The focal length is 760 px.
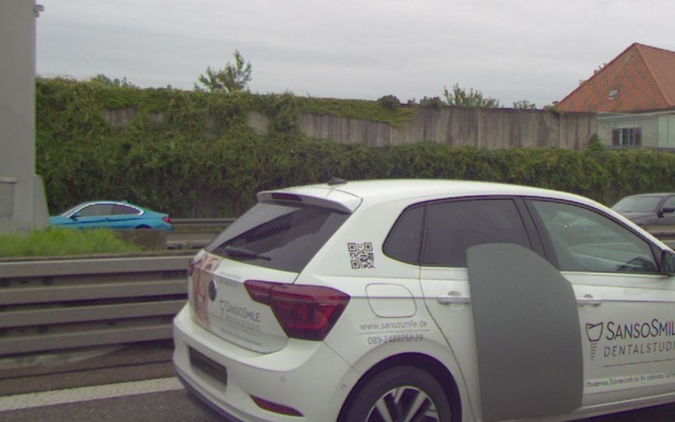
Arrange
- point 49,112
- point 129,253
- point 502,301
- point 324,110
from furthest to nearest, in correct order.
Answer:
point 324,110 > point 49,112 > point 502,301 > point 129,253

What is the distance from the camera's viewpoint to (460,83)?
49956 millimetres

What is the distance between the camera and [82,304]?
9.28 ft

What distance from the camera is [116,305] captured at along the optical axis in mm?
2898

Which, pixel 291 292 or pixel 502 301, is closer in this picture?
pixel 291 292

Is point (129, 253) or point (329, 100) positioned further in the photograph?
point (329, 100)

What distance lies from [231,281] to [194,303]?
190 mm

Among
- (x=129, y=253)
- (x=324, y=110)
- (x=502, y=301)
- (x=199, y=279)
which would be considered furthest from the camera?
(x=324, y=110)

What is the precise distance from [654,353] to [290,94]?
3182 centimetres

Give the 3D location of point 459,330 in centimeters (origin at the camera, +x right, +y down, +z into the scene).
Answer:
(58, 55, 367)

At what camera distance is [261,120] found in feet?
122

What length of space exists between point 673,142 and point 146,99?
3020 centimetres

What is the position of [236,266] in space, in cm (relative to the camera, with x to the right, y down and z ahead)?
(-42, 22, 314)

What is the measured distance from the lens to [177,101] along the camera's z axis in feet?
118

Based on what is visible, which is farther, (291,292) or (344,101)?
(344,101)

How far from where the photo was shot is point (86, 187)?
116 inches

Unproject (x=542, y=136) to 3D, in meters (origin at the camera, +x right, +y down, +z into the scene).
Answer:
(11.29, -3.92, 41.66)

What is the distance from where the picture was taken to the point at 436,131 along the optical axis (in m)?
39.8

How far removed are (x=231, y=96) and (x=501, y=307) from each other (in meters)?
33.6

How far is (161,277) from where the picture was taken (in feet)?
9.67

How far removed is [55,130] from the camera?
33475 mm

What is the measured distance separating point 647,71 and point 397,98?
71.5ft

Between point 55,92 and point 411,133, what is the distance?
17.4 meters
